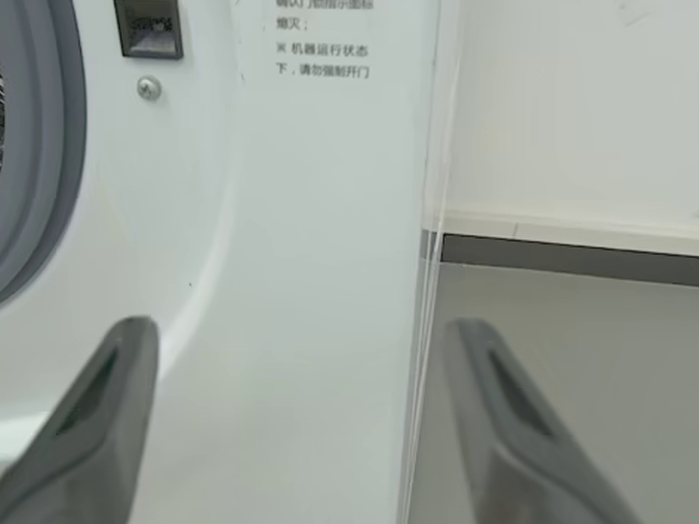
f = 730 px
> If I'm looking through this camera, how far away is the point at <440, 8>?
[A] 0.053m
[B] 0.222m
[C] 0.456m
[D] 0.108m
B
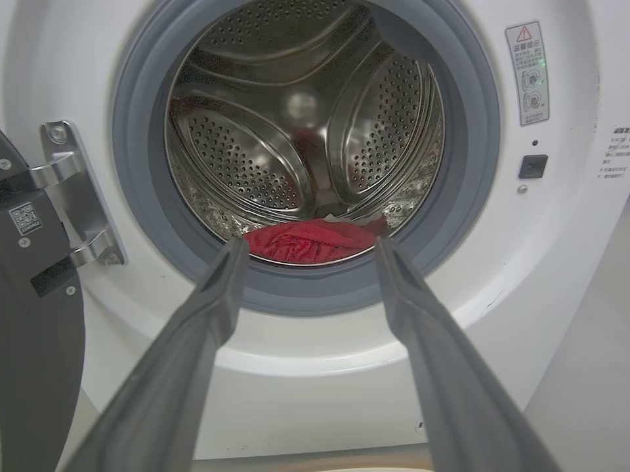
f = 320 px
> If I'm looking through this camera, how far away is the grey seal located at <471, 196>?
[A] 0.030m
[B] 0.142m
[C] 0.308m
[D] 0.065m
C
